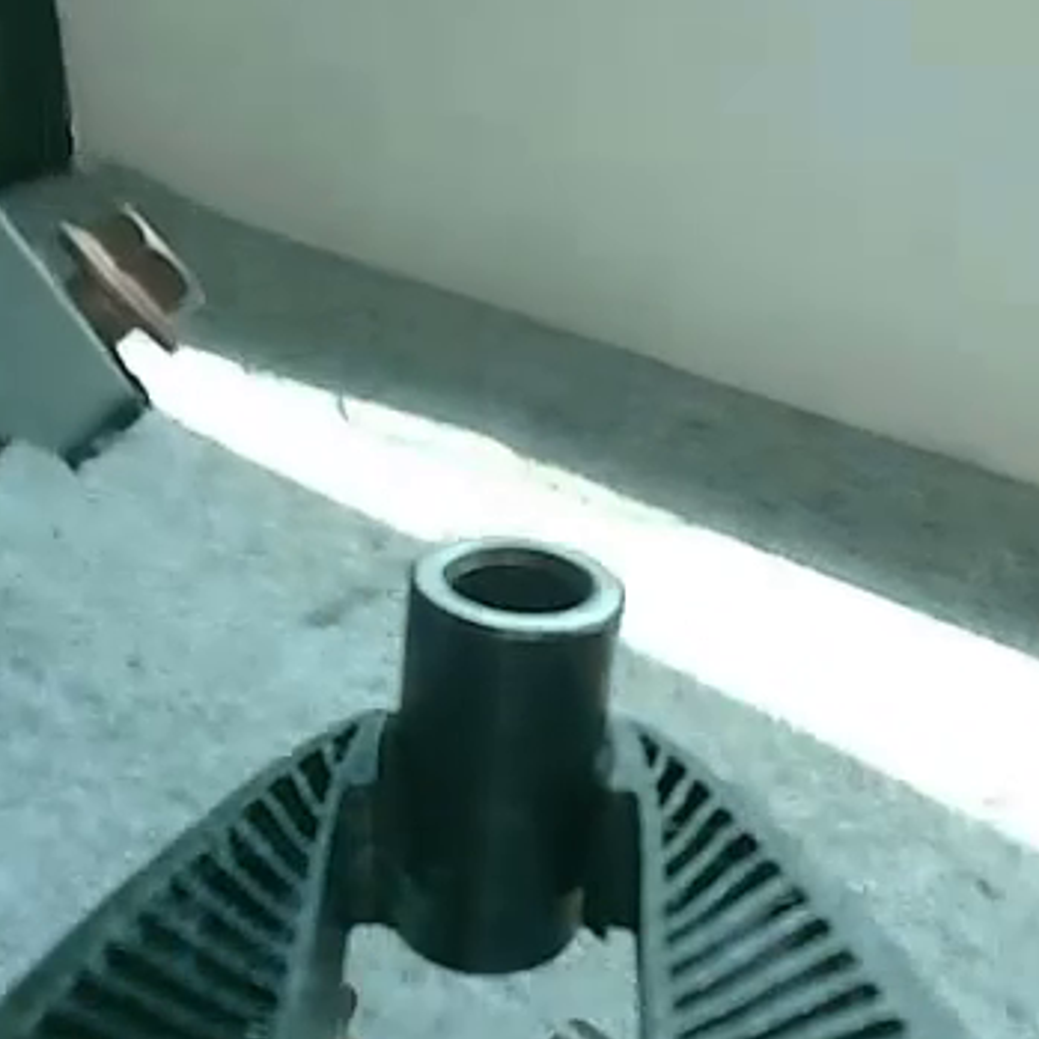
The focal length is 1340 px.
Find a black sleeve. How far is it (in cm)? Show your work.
Location: (510, 656)
Edge pixels: (469, 972), (523, 541)
Span in the image = √((523 − 469)² + (972 − 541)²) = 434 px
Actual span ≈ 3.8 cm
Depth = focal length × actual span ÷ span in the image = 1340 × 3.8 ÷ 434 = 11.7 cm
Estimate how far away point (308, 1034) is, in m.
0.091
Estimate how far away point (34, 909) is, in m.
0.292
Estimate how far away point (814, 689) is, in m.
0.375
